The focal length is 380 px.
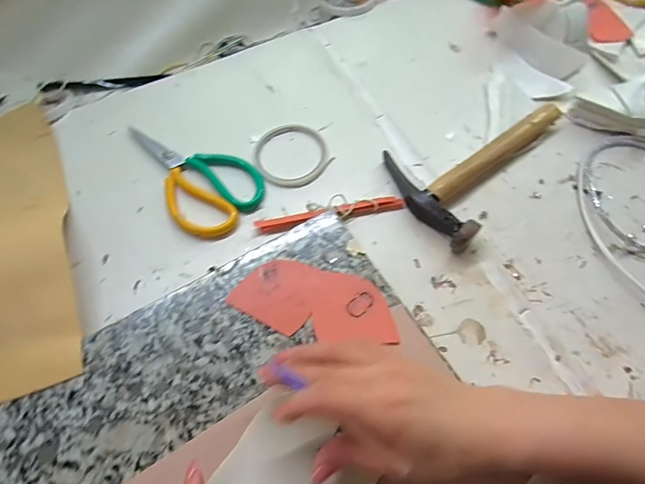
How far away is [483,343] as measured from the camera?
0.352 meters

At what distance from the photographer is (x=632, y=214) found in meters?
0.423

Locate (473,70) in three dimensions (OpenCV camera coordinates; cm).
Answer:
(21.0, -23.8, 52.6)

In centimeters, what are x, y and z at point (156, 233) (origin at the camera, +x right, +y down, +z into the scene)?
(-17.7, -0.9, 40.5)

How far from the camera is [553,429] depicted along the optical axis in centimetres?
24.6

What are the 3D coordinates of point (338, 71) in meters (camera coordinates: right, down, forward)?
(0.023, -0.235, 0.523)

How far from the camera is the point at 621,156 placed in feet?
1.520

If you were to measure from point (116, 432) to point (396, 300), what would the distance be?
9.89 inches

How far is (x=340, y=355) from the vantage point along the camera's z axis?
0.871ft

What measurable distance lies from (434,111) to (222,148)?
276 millimetres

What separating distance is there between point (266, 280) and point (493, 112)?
36.2cm

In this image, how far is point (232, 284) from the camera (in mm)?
351

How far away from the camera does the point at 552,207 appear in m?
0.426

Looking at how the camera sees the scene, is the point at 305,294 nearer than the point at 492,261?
Yes

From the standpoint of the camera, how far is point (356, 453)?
244mm

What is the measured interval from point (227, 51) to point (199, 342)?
465 millimetres

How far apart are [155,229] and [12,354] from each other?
0.530ft

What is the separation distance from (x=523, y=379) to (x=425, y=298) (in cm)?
10.8

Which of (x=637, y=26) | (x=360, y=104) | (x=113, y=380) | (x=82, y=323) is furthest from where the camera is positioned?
(x=637, y=26)

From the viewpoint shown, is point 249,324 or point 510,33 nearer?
point 249,324

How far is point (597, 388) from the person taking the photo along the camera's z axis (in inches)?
13.23

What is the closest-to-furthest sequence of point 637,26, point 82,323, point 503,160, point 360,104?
1. point 82,323
2. point 503,160
3. point 360,104
4. point 637,26

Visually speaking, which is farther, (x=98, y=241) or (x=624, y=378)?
(x=98, y=241)
